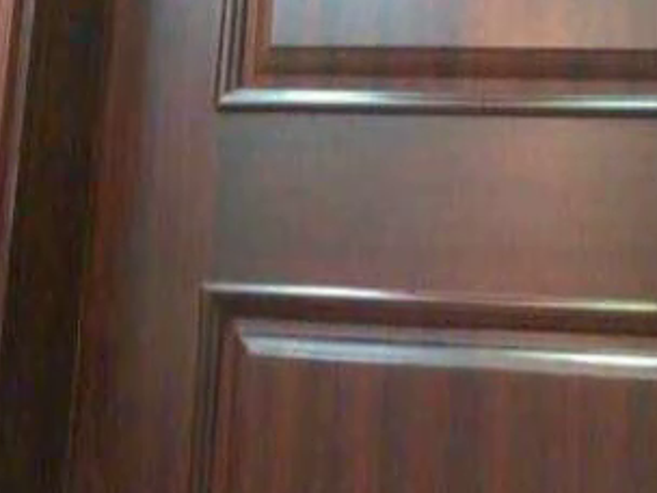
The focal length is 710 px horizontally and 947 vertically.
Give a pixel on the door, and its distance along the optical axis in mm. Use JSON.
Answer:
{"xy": [480, 202], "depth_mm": 582}

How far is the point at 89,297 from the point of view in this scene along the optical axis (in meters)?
0.65

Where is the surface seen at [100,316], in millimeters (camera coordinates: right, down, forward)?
(-198, 48, 648)

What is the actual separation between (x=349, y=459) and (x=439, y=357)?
98mm

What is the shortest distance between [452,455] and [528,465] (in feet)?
0.20

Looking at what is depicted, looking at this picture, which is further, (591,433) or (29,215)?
(29,215)

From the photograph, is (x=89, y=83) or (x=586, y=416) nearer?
(x=586, y=416)

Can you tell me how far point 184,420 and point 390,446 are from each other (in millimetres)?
178

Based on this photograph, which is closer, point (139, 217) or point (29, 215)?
point (29, 215)

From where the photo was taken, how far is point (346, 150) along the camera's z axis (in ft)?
2.03

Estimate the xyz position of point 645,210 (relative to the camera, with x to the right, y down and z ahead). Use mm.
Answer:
(260, -22, 548)

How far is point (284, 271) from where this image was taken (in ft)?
2.02

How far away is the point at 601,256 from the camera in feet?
1.81

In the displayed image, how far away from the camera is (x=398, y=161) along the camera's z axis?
606 millimetres

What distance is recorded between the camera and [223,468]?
1.972 feet

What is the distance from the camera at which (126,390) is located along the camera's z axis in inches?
24.87

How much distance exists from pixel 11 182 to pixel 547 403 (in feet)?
1.44

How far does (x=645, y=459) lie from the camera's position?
1.702 ft
